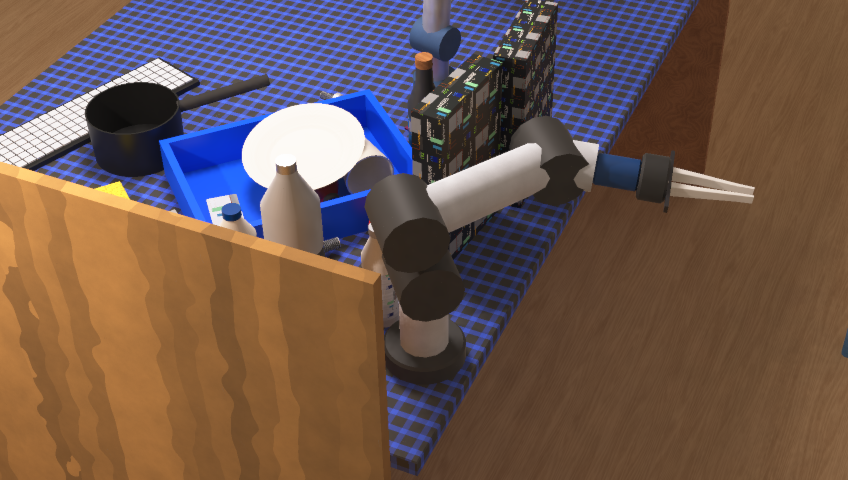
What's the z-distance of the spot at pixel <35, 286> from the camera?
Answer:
5.8 feet
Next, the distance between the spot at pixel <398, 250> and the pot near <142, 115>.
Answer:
2.9 feet
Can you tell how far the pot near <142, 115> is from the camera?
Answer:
8.1 feet
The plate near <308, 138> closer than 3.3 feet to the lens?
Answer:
no
